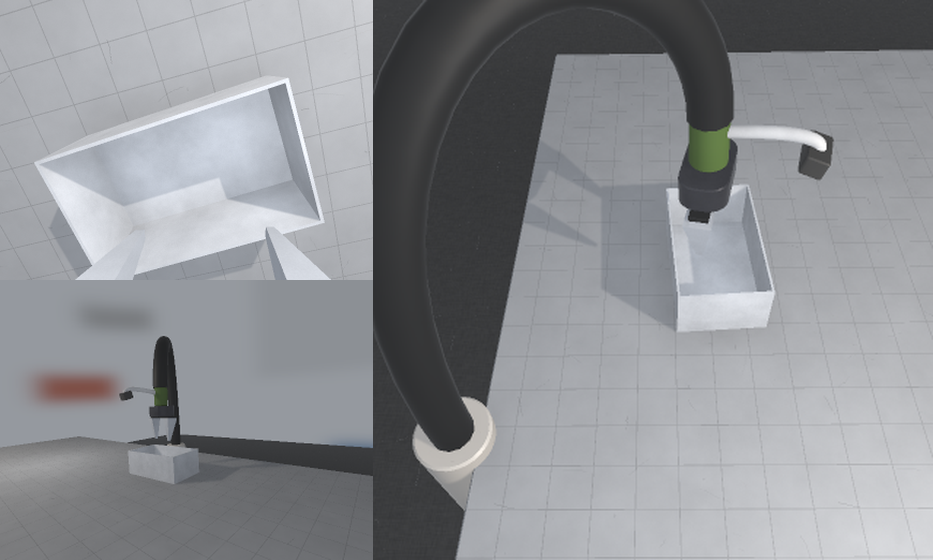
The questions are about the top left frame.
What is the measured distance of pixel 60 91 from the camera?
255mm

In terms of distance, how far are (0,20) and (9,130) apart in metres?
0.108

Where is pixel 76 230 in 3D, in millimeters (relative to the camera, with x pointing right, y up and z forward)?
(-87, -73, 208)

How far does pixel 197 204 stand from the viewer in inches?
10.56

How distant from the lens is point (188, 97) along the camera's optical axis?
237 mm

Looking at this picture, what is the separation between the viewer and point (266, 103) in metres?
0.225

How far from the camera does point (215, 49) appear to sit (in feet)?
0.722

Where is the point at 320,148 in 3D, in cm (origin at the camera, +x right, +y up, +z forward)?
(14.5, -0.9, 23.3)

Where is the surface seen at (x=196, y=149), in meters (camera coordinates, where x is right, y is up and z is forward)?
(0.013, -0.010, 0.249)

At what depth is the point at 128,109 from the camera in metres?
0.250

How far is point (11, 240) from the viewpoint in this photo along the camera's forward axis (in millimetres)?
319

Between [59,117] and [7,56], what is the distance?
0.241 feet

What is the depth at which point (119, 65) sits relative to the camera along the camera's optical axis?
23.8 cm

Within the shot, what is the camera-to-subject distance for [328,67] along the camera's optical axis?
0.209 m
